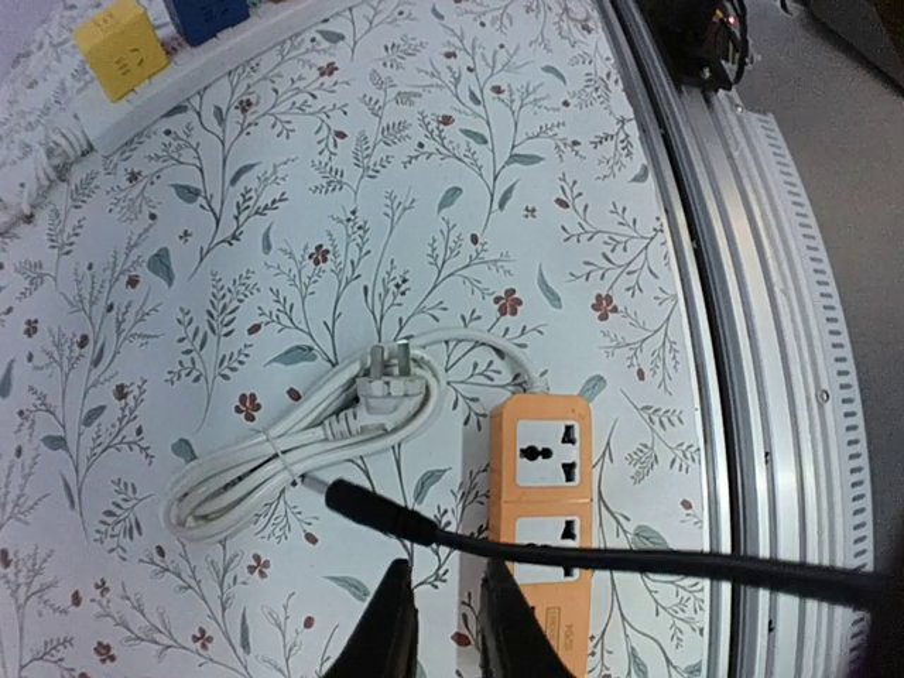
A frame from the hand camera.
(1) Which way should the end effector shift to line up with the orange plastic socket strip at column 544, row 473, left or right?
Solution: Right.
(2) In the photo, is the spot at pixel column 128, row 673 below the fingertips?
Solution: Yes.
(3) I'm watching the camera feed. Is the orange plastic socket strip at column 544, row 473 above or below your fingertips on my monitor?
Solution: Above.
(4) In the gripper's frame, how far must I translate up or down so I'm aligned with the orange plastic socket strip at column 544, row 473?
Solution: 75 mm down.
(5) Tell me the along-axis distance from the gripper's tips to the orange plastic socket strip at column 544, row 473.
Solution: 119 mm.
